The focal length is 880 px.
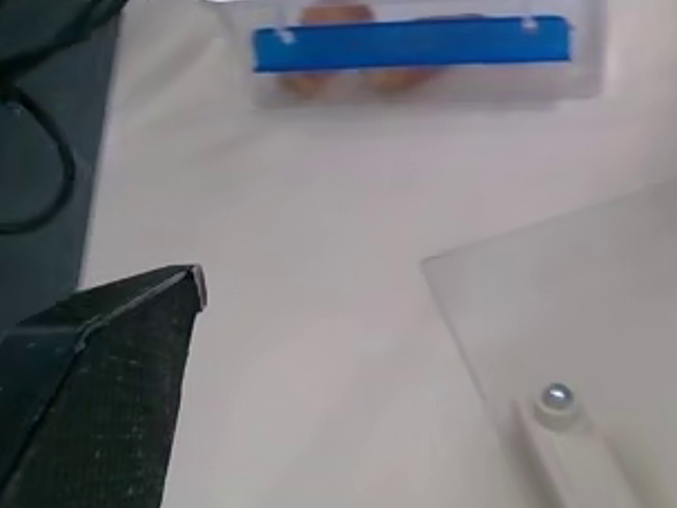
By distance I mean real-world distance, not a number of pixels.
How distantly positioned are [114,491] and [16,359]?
14 millimetres

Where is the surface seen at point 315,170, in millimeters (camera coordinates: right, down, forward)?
(-10, -39, 413)

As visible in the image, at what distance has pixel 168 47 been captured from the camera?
0.52 metres

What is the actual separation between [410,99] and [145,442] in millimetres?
368

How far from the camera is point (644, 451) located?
0.873ft

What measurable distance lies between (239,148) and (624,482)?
25.6 cm

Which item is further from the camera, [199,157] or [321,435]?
[199,157]

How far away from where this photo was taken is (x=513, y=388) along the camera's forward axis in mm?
296

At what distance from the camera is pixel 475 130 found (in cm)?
41.0

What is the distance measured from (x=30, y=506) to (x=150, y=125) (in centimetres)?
41.2

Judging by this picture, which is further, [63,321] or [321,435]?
[321,435]

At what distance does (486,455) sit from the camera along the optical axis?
0.28 metres

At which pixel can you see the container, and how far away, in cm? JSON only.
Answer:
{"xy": [417, 18], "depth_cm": 39.1}

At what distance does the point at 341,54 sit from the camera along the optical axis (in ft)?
1.34

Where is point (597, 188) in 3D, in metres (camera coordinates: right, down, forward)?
(0.109, -0.028, 0.361)

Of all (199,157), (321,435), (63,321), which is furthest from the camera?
(199,157)

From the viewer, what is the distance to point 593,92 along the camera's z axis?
1.342ft

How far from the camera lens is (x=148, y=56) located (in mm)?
515
